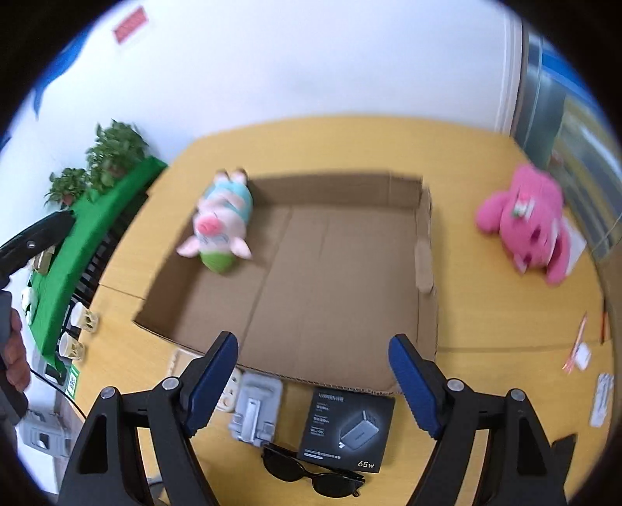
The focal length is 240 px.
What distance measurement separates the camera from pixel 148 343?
0.398m

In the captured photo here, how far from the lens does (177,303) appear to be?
0.403 m

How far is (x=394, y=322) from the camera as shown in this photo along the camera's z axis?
32.9 cm

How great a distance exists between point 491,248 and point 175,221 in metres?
0.754

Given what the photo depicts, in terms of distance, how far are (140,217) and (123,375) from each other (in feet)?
1.782

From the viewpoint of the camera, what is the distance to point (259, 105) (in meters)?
0.766

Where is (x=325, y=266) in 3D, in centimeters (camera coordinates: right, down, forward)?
(2.4, -0.5, 40.0)

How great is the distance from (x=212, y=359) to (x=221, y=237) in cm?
33.4

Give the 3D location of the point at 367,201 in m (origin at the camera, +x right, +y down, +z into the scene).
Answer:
(0.111, -0.134, 0.452)

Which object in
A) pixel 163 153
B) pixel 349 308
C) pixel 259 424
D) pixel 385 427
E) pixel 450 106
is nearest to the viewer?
pixel 385 427

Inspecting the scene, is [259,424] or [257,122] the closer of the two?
[259,424]

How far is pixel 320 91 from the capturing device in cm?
69.2

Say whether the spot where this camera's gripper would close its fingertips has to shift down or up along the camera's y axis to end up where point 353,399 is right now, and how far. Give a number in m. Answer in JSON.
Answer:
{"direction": "down", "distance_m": 0.116}

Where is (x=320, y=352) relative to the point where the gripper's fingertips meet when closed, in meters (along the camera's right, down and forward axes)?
(0.011, 0.082, 0.199)

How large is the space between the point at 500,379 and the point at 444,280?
0.188 meters

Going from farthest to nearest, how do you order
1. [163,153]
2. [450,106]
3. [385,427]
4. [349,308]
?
[163,153]
[450,106]
[349,308]
[385,427]

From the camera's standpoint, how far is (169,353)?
377mm

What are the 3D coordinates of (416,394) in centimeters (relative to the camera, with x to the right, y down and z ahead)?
(4.1, 4.9, 7.9)

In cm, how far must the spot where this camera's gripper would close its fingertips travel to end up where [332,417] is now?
18.2

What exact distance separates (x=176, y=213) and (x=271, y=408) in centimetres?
58.2

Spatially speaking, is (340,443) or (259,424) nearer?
(340,443)

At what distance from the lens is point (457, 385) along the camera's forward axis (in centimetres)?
6.8

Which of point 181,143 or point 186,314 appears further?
point 181,143

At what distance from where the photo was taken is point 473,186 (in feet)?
1.413

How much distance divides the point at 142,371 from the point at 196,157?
77.9cm

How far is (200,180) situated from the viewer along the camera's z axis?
0.671 meters

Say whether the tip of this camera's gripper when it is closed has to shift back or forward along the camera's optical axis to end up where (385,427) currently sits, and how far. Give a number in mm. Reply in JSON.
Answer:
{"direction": "forward", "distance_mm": 93}
